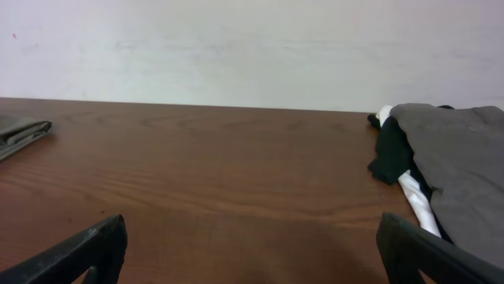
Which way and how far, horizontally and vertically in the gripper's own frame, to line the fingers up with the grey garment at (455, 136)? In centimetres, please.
right 30.9 cm; down 8.2 cm
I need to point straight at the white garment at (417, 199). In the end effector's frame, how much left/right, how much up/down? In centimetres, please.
right 21.5 cm; down 13.3 cm
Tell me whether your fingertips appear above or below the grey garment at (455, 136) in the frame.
below
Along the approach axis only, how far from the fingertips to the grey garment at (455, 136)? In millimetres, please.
280 mm
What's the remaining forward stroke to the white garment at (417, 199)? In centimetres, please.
19.5 cm
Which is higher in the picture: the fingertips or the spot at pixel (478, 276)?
the fingertips
